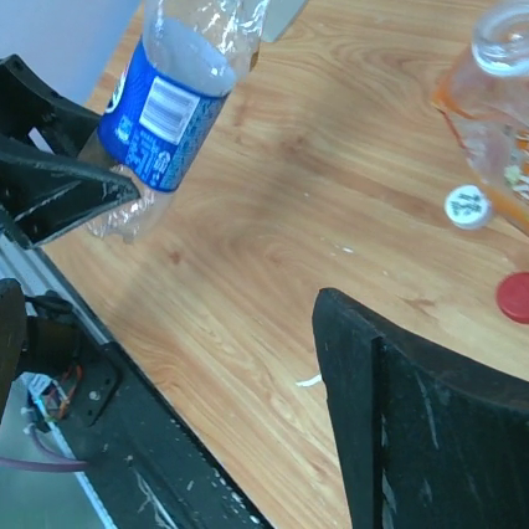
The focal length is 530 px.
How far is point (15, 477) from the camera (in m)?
0.636
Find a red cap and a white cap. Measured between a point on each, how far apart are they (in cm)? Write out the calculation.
Red cap: at (524, 289), depth ~ 33.2 cm
White cap: at (470, 211), depth ~ 36.8 cm
Offset in the image plane ~ 5.2 cm
Depth offset = 36.8 - 33.2 = 3.6 cm
Straight-line distance = sqrt(offset in the image plane**2 + depth offset**2) = sqrt(5.2**2 + 3.6**2) = 6.3 cm
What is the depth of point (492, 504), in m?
0.062
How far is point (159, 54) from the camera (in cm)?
26.7
